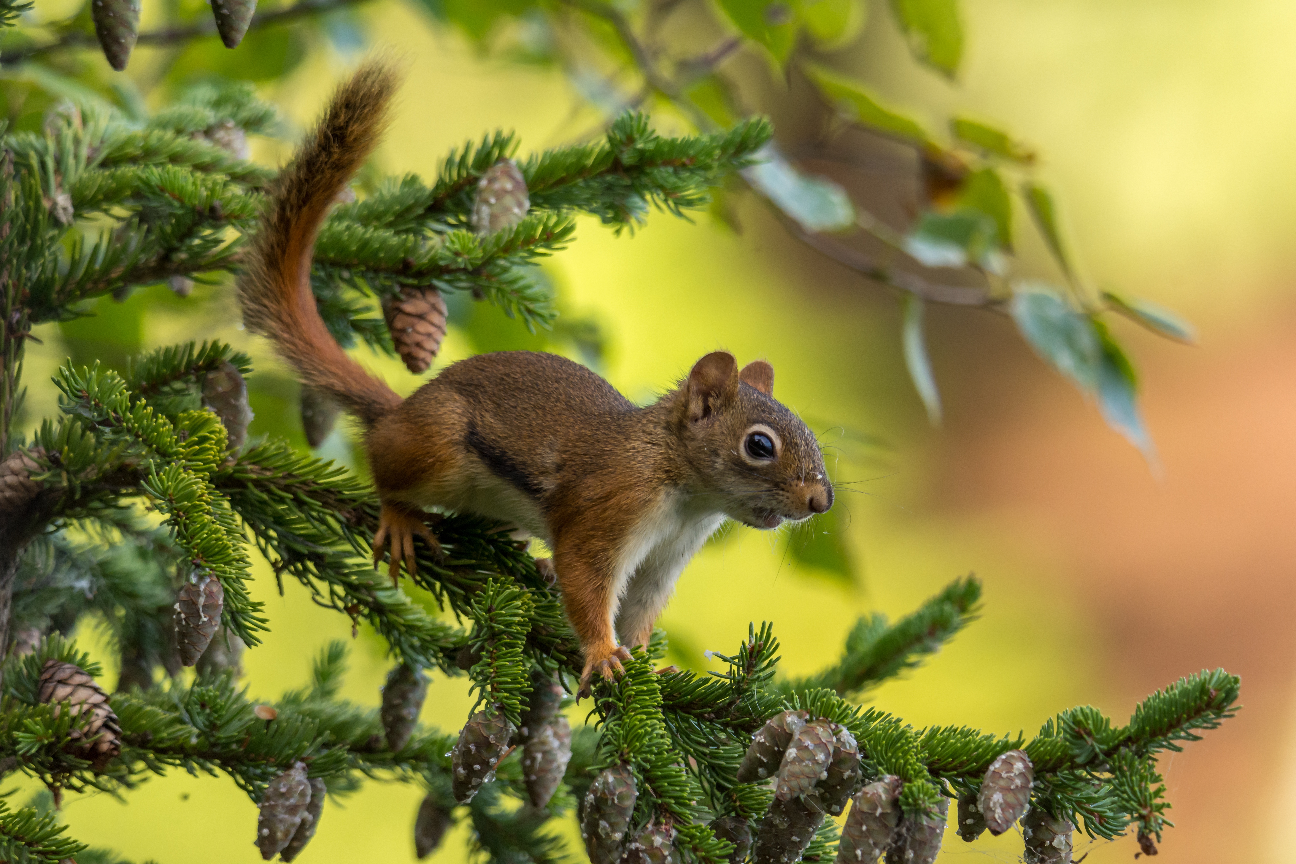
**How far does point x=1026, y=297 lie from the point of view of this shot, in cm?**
Approximately 61.5 cm.

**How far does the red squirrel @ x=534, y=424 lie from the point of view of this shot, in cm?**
Approximately 57.1 cm.

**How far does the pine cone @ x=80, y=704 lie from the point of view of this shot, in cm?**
Approximately 44.3 cm.

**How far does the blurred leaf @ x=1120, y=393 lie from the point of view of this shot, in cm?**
Approximately 61.1 cm.

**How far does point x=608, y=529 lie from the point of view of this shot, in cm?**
Approximately 54.2 cm.

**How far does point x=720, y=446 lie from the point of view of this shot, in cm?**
Approximately 56.4 cm.

